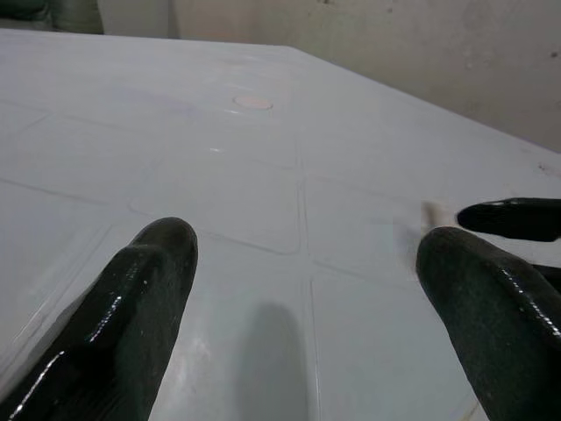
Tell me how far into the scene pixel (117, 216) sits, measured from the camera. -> It's 20.4 cm away.
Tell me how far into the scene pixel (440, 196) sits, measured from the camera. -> It's 30.6 cm away.
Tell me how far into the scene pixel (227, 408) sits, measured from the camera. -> It's 12.4 cm away.
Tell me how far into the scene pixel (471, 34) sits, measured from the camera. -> It's 83.4 cm away.
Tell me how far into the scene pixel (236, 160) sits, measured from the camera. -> It's 29.4 cm away.
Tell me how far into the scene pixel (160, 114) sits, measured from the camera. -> It's 35.3 cm away.
